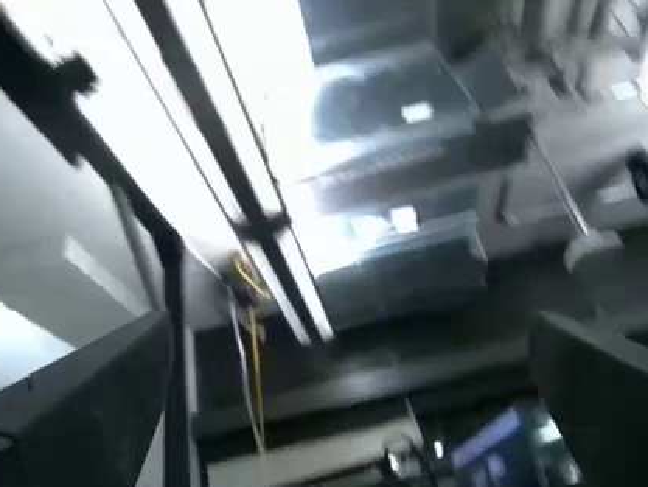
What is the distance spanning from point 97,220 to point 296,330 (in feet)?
4.011

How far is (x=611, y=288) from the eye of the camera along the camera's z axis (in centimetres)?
370.3

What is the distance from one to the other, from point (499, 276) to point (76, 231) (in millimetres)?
2977

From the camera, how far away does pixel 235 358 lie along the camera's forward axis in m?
4.018

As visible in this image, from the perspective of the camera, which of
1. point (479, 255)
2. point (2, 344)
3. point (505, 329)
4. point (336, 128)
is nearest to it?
point (336, 128)

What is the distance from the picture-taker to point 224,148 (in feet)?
4.657

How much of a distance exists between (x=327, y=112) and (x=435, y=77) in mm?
463

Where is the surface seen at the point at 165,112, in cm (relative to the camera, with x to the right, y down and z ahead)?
(-40.2, -33.1, 126.3)

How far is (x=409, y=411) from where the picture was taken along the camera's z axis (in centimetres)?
364.7

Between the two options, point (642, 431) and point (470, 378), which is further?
point (470, 378)

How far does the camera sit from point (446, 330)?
3779 mm

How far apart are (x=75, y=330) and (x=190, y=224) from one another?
1202mm

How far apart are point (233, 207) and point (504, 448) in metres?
1.089

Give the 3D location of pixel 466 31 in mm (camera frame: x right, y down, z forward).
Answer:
(539, -797, 1904)

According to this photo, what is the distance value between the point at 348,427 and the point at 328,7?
9.538 ft

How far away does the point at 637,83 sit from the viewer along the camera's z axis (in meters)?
2.800

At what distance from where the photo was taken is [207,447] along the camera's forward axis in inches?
147.90

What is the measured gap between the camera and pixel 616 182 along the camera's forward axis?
3.645 metres

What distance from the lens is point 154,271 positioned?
3.141 feet

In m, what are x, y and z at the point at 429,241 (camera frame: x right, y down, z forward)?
(0.646, -0.010, 3.103)

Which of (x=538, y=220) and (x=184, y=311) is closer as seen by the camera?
(x=184, y=311)

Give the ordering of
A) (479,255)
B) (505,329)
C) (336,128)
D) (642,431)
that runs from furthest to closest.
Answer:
(505,329)
(479,255)
(336,128)
(642,431)
